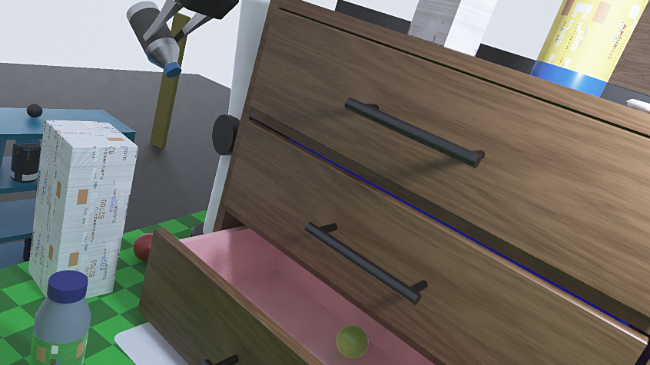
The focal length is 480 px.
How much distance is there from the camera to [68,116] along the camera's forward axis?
4.834 ft

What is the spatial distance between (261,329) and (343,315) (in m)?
0.24

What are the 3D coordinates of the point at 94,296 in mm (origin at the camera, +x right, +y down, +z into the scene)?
(-278, 137, 577)

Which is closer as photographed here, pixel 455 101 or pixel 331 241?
pixel 455 101

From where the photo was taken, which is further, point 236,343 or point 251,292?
point 251,292

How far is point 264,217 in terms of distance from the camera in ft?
1.79

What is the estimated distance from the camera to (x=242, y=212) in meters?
0.57

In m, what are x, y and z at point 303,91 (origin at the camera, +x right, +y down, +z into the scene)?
(-0.023, -0.095, 0.496)

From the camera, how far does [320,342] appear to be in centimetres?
59.9

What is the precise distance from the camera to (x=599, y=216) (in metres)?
0.34

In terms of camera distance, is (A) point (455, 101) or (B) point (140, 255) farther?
(B) point (140, 255)

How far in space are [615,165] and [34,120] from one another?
146.4 cm

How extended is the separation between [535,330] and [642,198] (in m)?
0.13

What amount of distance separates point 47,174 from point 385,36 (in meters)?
0.39

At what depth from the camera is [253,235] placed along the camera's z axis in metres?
0.64

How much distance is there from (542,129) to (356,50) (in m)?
0.18

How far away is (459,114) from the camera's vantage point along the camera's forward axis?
39.5cm

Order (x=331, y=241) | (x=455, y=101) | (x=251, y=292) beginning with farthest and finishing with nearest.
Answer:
(x=251, y=292) → (x=331, y=241) → (x=455, y=101)

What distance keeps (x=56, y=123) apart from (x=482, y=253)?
1.495 feet

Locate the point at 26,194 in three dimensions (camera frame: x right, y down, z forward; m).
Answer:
(-1.551, 0.062, 2.490)

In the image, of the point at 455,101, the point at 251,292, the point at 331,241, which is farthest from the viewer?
the point at 251,292

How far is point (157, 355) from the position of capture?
52.2 cm

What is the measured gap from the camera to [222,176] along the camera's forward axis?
0.69 m
